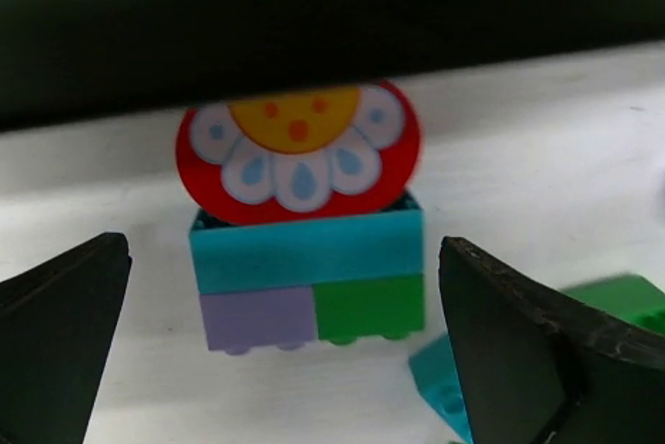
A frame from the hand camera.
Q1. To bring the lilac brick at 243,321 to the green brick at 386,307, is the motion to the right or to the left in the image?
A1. Right

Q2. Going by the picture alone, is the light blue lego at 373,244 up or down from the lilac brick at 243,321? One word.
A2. Up

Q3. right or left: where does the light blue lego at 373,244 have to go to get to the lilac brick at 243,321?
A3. Left

